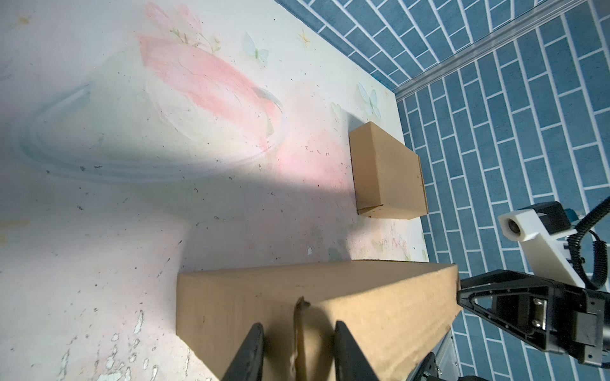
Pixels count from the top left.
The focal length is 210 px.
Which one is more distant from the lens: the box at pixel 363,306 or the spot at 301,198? the spot at 301,198
